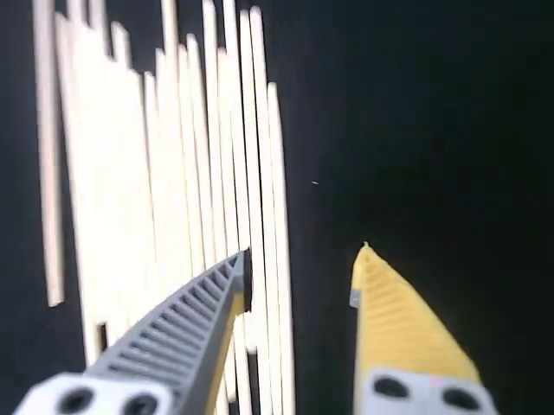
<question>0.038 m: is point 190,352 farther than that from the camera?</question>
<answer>yes</answer>
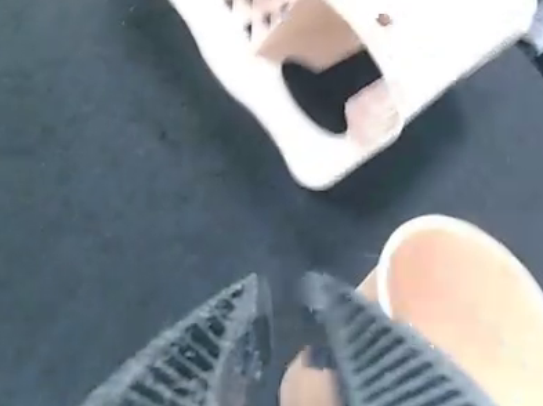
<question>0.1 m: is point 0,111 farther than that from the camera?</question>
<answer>yes</answer>
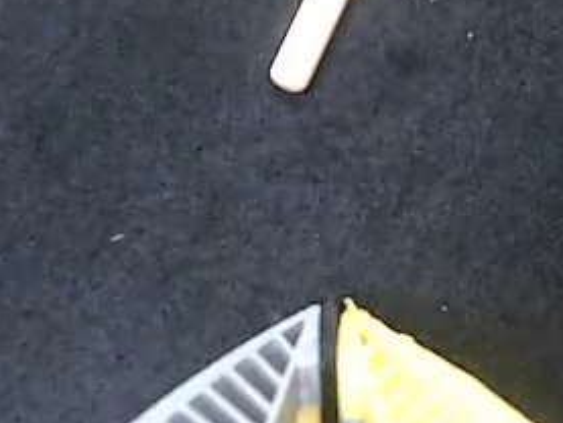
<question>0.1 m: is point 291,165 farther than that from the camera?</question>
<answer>yes</answer>
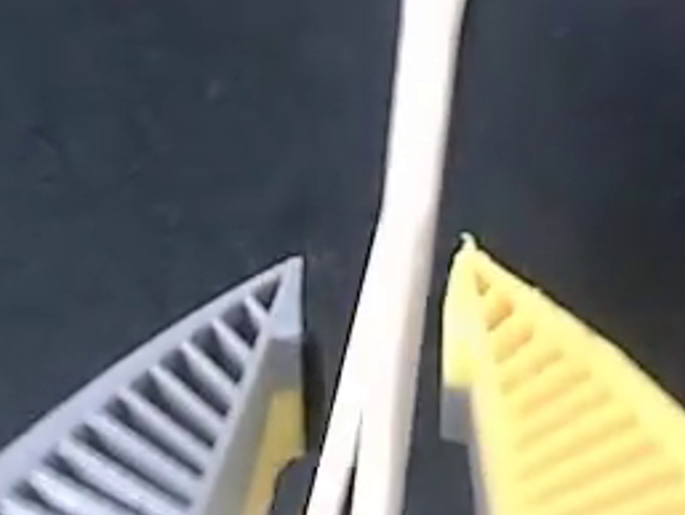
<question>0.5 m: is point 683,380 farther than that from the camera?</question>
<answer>no</answer>
